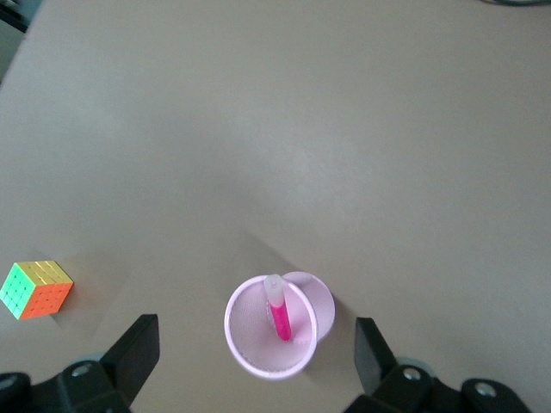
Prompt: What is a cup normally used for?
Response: A cup is normally used for holding drinks.

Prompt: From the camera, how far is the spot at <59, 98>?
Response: 570 mm

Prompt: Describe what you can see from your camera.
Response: I see a plain greyish surface with a pale pink cup near the lower middle, holding a bright pink marker-like item. A puzzle cube with green, yellow and orange faces sits at the left. The two black fingers of my gripper show at the bottom, and bits of dark objects appear in the top corners.

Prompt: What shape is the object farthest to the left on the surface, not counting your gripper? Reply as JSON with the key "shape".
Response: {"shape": "cube"}

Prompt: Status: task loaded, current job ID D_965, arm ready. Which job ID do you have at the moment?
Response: My current job ID is D_965.

